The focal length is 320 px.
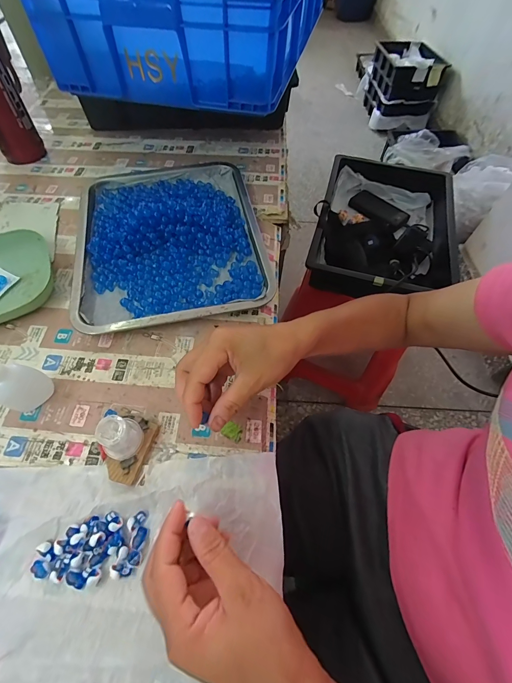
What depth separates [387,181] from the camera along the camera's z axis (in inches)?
34.74

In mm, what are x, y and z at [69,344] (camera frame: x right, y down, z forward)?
(-235, 3, 385)

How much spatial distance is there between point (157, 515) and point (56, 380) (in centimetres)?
19.4

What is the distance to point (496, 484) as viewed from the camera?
10.55 inches

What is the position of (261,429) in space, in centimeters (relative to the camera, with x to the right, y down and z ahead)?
(0.4, 9.2, 34.8)

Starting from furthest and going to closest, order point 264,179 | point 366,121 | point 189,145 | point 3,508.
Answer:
1. point 366,121
2. point 189,145
3. point 264,179
4. point 3,508

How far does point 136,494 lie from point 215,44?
57.6cm

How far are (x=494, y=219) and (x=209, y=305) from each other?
1.178m

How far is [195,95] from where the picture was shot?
478 mm

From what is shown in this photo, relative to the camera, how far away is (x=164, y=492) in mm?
307

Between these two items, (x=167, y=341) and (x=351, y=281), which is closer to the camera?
(x=167, y=341)

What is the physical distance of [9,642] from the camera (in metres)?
0.259

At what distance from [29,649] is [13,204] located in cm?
56.2

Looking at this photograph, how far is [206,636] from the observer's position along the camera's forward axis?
0.688ft

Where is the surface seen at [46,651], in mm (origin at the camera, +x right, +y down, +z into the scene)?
(-167, 243, 258)

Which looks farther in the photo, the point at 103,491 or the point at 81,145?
the point at 81,145

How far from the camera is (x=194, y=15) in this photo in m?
0.397

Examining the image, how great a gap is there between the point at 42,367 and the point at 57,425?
0.255 ft

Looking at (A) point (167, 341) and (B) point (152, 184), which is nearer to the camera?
(A) point (167, 341)

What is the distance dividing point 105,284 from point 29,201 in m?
0.250

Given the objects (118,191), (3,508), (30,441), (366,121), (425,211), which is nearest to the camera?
(3,508)

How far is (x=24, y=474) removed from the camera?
1.027ft

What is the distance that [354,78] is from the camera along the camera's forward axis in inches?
86.11
